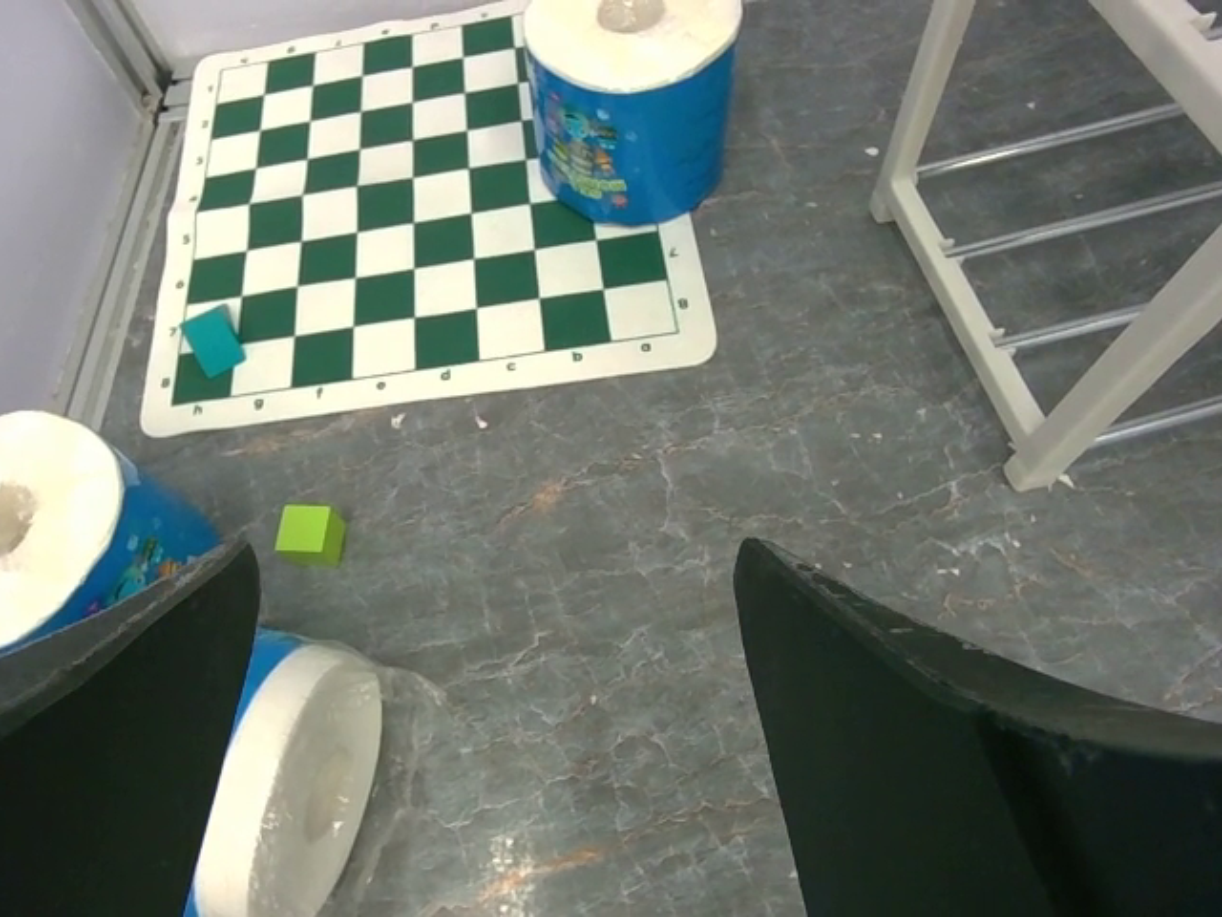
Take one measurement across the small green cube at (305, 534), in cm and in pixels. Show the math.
Physical size ≈ 3.2 cm
Edges: (278, 531), (343, 538)
Size in pixels = √((343 - 278)² + (538 - 531)²) = 65 px
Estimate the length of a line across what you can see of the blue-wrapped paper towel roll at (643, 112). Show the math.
Physical size ≈ 10.2 cm
Edges: (535, 112), (726, 112)
Size in pixels = 726 - 535 = 191 px
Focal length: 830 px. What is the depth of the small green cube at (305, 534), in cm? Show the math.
Distance from the camera = focal length × physical size / size in pixels = 830 × 3.2 / 65 = 40.9 cm
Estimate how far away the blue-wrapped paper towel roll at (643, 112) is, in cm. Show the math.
Distance from the camera = focal length × physical size / size in pixels = 830 × 10.2 / 191 = 44.3 cm
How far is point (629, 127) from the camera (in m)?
0.422
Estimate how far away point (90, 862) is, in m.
0.087
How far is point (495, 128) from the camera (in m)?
0.545
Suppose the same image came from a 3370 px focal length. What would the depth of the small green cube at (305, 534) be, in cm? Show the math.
Distance from the camera = focal length × physical size / size in pixels = 3370 × 3.2 / 65 = 165.9 cm
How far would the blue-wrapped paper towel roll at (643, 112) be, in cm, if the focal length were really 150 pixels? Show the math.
Distance from the camera = focal length × physical size / size in pixels = 150 × 10.2 / 191 = 8.0 cm
